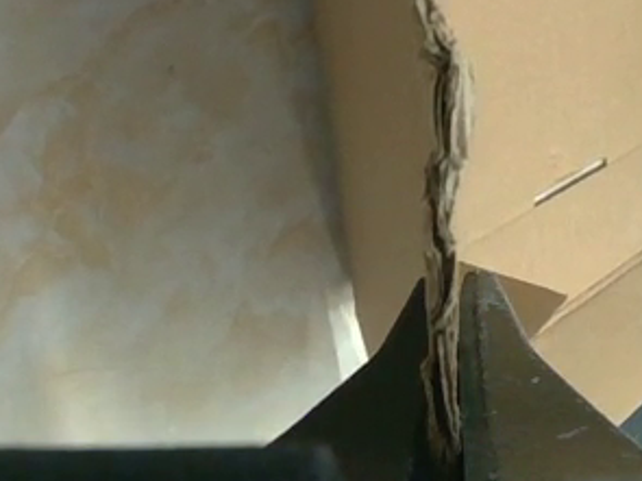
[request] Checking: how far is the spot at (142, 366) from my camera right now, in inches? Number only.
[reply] 12.0
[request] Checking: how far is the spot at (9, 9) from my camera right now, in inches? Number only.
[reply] 10.0
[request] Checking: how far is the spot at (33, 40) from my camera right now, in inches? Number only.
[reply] 10.2
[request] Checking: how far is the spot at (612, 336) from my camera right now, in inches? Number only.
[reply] 18.8
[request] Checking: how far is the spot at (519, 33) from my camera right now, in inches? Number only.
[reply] 15.3
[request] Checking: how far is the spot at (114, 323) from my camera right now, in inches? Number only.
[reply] 11.6
